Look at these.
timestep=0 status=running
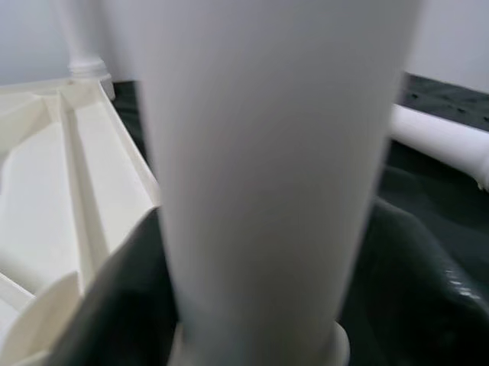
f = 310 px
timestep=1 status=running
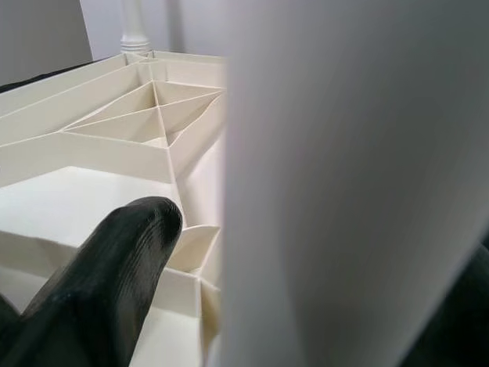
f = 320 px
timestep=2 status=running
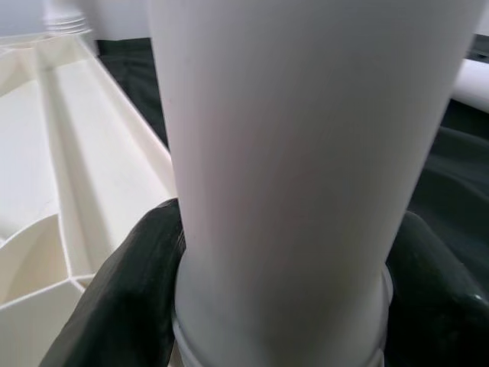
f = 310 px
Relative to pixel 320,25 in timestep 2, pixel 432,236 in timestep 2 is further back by 2.4 centimetres.
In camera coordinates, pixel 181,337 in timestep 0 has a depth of 6.4 centimetres.
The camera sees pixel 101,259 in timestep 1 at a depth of 6.3 centimetres.
